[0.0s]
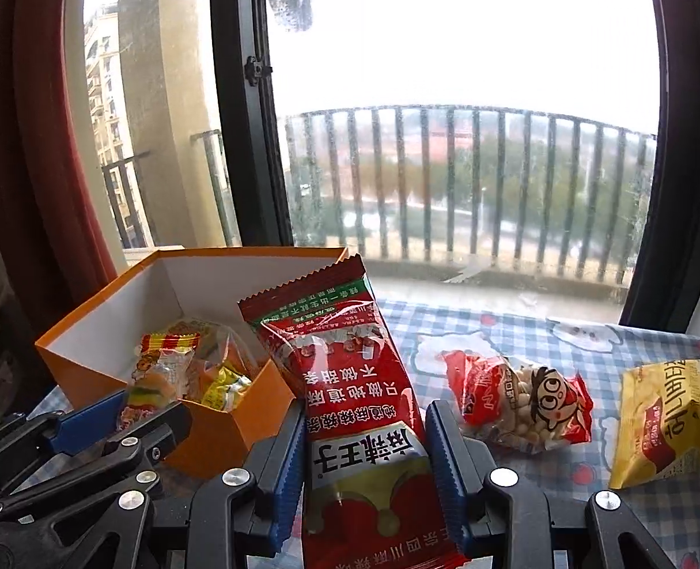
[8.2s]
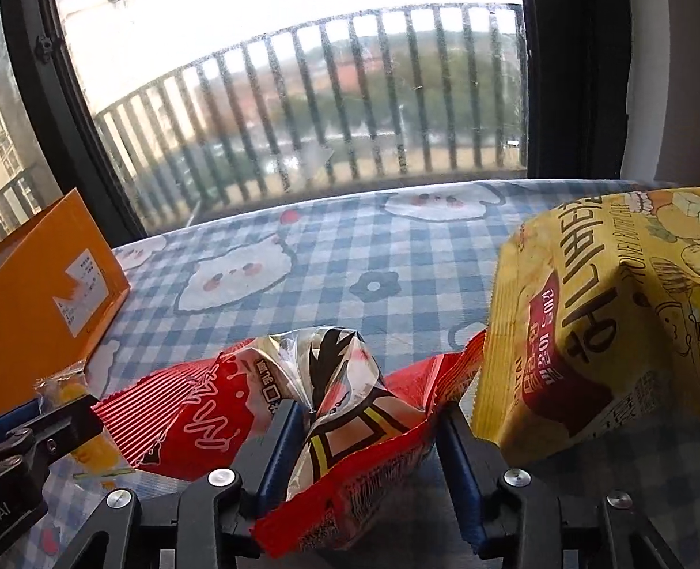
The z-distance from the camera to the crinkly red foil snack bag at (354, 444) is 3.4 inches.
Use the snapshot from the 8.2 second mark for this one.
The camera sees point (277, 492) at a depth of 3.0 inches.
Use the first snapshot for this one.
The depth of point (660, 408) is 7.9 inches.
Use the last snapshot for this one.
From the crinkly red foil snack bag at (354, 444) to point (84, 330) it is 10.7 inches.
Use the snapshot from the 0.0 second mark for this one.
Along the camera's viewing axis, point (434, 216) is 25.3 inches out.
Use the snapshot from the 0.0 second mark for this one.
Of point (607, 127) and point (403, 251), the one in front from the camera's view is point (607, 127).
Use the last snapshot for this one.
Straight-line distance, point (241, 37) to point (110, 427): 20.2 inches.
